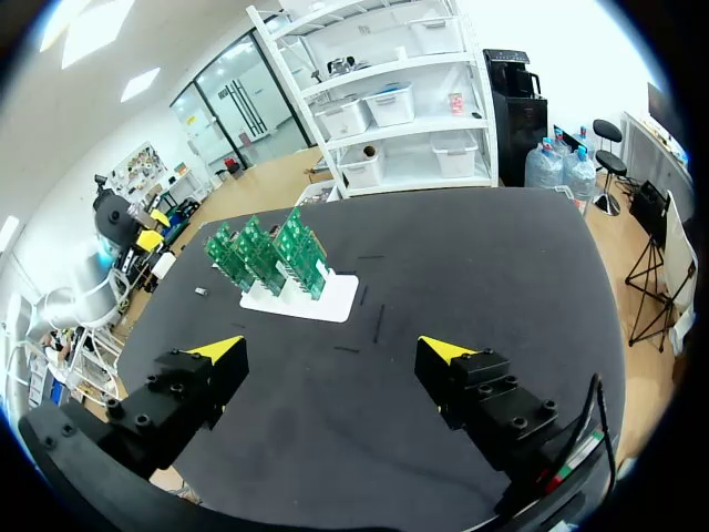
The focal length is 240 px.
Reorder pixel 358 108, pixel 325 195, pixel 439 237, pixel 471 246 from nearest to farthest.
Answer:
pixel 471 246 < pixel 439 237 < pixel 358 108 < pixel 325 195

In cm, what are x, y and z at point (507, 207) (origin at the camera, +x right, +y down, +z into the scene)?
(30.6, -8.9, 33.4)

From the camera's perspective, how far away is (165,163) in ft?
10.736

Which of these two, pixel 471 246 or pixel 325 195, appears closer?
pixel 471 246

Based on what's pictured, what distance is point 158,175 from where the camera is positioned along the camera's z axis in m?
3.199

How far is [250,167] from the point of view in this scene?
397.1cm

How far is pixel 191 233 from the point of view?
299.3 cm

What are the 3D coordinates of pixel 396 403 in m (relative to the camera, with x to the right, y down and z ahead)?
(0.064, 0.164, 0.218)

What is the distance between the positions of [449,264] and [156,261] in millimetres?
2844

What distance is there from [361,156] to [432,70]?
88.7 cm

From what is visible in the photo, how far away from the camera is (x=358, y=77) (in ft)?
3.457

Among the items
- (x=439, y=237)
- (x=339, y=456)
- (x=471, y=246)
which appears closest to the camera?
(x=339, y=456)

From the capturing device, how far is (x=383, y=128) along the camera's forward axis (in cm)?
128.5

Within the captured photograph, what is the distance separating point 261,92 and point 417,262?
3.844 m

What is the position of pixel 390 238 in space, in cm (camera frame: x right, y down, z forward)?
(9.0, -3.2, 39.6)

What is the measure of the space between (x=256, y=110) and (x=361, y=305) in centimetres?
398.4

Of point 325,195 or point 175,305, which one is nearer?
point 175,305

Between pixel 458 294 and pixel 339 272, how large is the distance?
19.3 cm

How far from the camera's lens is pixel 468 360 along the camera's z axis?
0.226ft

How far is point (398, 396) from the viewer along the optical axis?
0.733ft

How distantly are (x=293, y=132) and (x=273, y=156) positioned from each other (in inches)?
25.88

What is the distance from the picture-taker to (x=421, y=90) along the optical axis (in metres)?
1.304

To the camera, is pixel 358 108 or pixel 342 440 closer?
pixel 342 440
